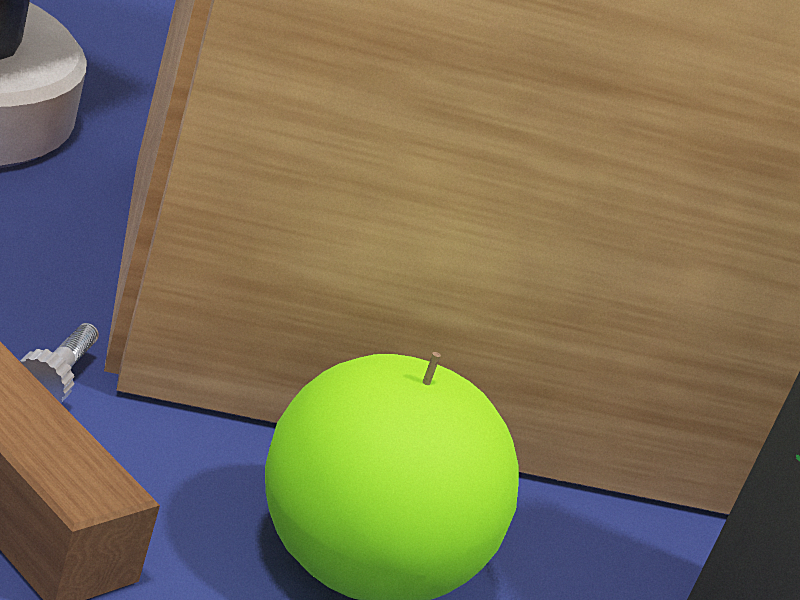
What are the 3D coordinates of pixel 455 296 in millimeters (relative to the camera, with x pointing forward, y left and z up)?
(529, -18, 1)

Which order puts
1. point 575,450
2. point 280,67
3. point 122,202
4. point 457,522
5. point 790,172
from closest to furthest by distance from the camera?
1. point 457,522
2. point 280,67
3. point 790,172
4. point 575,450
5. point 122,202

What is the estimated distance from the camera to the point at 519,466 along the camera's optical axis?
1.859 ft

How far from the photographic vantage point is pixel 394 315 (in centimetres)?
53.1

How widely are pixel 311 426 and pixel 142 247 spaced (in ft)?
0.35

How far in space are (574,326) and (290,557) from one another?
0.411 feet

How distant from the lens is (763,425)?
56.6cm

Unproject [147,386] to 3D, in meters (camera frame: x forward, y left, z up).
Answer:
(0.538, 0.085, -0.029)

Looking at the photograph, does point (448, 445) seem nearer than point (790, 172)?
Yes

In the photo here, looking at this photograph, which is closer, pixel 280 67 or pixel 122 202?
pixel 280 67

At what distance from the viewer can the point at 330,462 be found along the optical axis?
1.477 ft

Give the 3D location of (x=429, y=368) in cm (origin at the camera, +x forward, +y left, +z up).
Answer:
(46.3, -0.9, -2.0)

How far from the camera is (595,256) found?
20.69 inches

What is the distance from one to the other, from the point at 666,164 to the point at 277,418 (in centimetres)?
15.8

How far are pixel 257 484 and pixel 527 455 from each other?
0.10m

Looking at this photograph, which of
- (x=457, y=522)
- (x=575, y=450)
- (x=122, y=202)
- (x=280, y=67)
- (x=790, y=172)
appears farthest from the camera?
(x=122, y=202)

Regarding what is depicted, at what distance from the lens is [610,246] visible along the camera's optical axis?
0.52 metres

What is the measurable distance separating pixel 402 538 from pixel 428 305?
4.17 inches

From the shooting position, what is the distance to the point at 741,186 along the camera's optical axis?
1.694 feet

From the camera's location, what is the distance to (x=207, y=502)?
1.656 feet

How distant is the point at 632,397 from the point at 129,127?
288 millimetres

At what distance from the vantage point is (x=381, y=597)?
1.521ft

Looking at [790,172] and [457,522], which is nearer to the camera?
[457,522]
